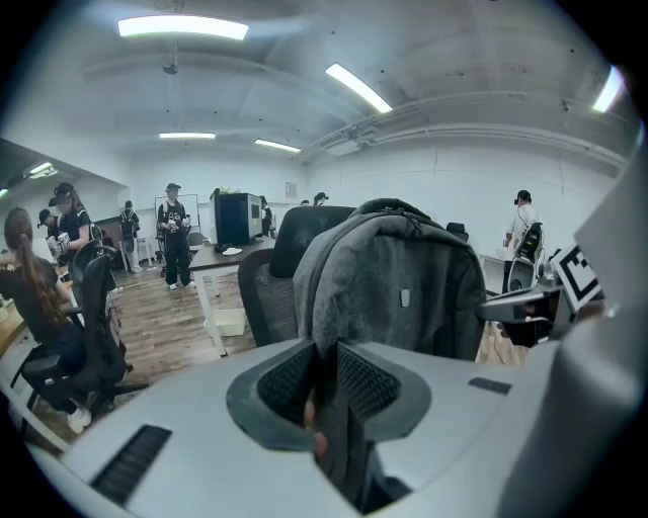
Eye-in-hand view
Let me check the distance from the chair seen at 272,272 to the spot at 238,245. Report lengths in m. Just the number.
1.192
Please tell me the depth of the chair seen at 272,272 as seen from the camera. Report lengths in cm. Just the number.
34.3
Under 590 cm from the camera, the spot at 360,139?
Yes
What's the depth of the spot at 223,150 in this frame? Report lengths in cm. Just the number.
364.7
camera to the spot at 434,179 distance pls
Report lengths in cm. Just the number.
245.1
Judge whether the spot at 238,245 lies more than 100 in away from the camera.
No
